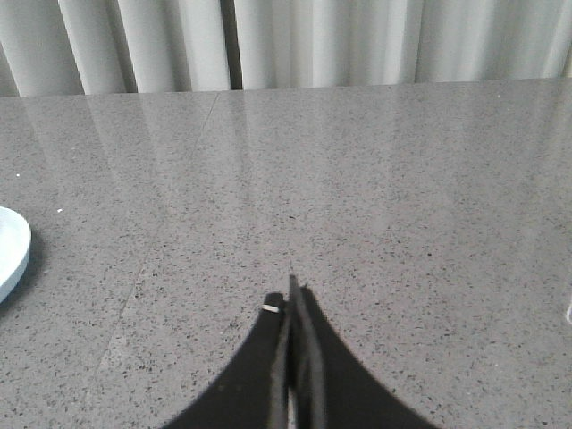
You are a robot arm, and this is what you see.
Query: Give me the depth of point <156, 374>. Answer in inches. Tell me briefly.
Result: Point <156, 374> sits about 10.9 inches away.
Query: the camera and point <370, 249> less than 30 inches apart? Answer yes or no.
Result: yes
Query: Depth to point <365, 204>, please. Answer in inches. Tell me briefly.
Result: Maybe 16.7 inches.
